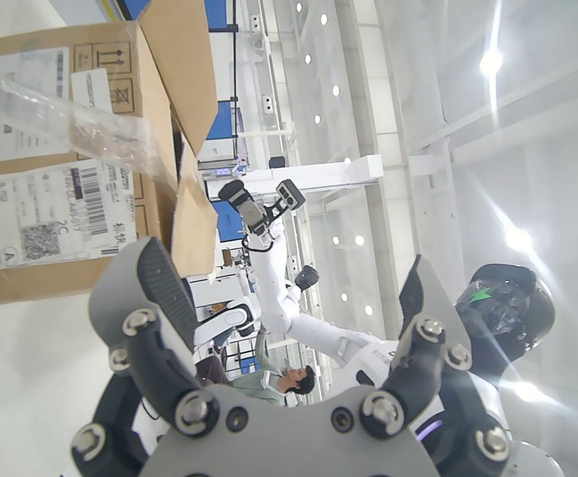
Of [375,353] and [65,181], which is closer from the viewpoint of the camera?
[65,181]

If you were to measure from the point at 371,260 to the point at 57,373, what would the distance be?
7923 millimetres

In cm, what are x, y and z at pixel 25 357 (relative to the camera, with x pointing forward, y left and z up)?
(22.8, 26.1, -11.7)

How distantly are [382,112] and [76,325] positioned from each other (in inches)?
337.19

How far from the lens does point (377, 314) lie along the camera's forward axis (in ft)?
24.746

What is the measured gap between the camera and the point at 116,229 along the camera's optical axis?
201 millimetres

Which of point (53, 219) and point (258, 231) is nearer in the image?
point (53, 219)

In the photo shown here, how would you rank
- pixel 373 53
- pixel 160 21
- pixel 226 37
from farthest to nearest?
pixel 373 53, pixel 226 37, pixel 160 21

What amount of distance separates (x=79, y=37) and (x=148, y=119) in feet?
0.295

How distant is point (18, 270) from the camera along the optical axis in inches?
7.36

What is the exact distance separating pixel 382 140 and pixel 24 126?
8.341 meters

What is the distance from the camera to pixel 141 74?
0.727 ft

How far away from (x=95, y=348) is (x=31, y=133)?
0.292 metres

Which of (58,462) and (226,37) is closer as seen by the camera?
(58,462)

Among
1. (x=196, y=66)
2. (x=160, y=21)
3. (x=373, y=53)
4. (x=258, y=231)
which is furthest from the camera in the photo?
(x=373, y=53)

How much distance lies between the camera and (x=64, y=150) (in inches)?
7.83

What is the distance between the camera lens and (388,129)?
24.428ft

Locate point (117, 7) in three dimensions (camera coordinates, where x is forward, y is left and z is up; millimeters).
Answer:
(2131, 1561, 2094)

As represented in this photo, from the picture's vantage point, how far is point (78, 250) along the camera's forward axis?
0.638 feet

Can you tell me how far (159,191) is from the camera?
223 mm

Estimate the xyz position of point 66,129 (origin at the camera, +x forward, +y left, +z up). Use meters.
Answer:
(0.196, 0.181, 0.089)

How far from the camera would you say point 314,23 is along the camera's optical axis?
23.445ft

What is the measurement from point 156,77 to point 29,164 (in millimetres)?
155
